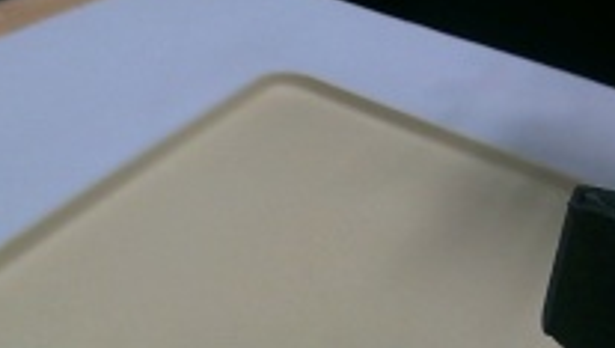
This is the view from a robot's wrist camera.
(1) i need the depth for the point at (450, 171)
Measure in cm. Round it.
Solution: 47 cm
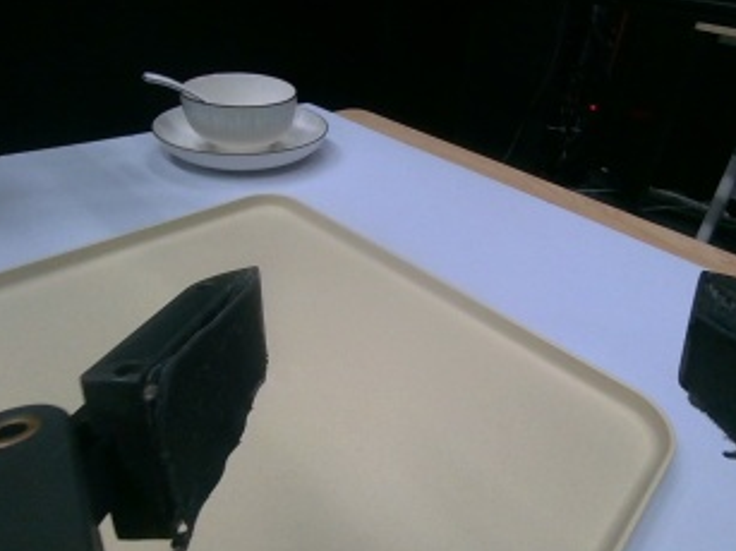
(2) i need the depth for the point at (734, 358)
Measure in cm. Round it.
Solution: 7 cm
